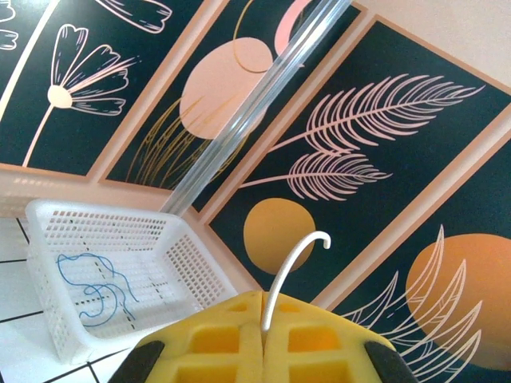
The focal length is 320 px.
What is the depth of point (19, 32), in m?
0.38
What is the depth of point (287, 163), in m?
0.74
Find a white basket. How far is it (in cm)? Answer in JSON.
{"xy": [176, 279], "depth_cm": 70.5}
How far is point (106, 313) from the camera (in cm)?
52.1
